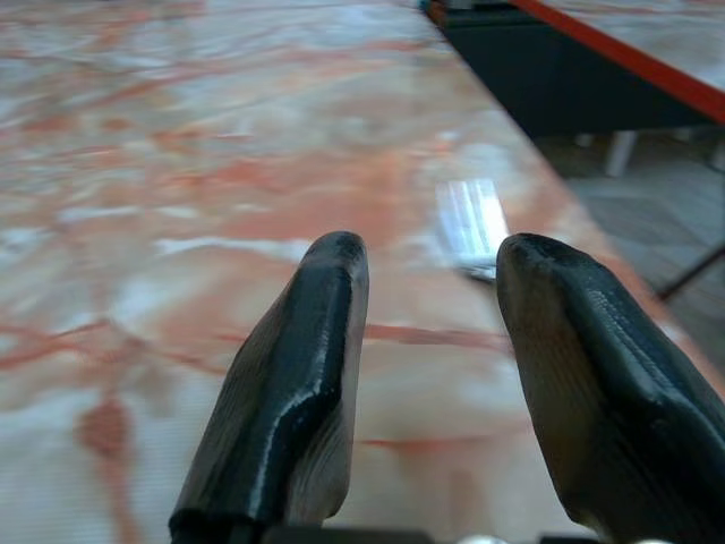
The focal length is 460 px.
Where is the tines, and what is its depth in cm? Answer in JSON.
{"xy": [475, 221], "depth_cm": 20.5}
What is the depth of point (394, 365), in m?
0.146
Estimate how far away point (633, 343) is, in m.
0.060
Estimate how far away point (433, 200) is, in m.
0.222
